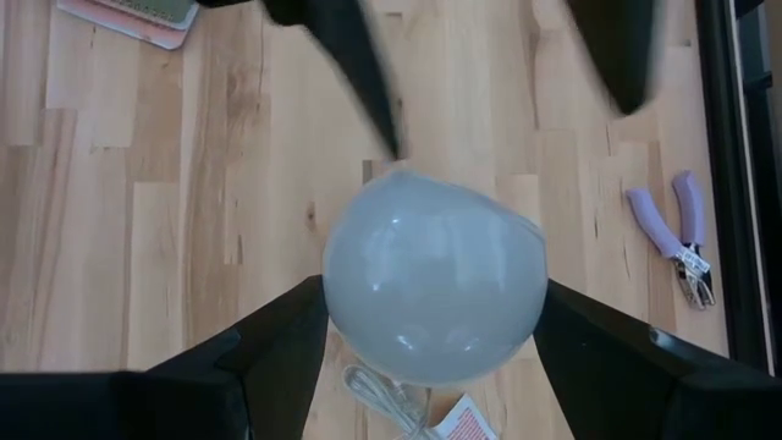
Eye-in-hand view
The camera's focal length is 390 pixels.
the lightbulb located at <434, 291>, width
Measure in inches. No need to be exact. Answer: 2 inches
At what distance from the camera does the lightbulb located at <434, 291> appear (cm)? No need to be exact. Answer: 9 centimetres
